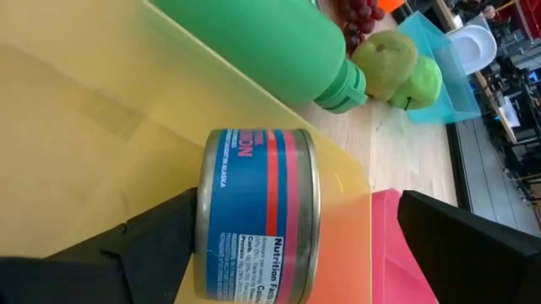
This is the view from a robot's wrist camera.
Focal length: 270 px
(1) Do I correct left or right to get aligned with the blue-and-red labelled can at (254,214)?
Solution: Left.
